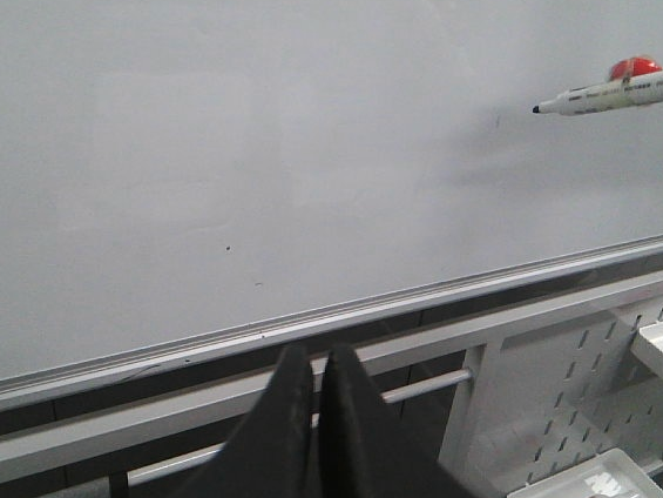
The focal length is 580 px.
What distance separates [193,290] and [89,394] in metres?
0.088

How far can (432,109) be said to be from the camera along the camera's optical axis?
35.1cm

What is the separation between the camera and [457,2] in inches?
12.66

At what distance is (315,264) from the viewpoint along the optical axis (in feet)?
1.220

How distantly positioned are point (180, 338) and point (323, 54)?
18.7cm

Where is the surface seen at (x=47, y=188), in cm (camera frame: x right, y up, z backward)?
(-13.4, 2.9, -27.2)

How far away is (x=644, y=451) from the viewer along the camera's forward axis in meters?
0.836

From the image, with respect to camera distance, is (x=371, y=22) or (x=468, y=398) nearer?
(x=371, y=22)

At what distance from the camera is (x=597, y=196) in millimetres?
474

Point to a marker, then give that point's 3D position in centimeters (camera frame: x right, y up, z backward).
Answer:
(617, 89), at (14.5, 8.1, -29.6)

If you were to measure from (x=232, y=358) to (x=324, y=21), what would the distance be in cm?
21.7

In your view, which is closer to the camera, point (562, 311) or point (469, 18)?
point (469, 18)

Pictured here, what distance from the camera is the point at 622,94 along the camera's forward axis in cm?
29.5

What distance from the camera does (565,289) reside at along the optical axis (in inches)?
21.44

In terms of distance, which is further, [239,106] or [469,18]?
[469,18]

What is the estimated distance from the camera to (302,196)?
340mm

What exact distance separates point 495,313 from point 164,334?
0.287 m

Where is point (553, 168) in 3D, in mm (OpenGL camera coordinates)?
(163, 60, -430)
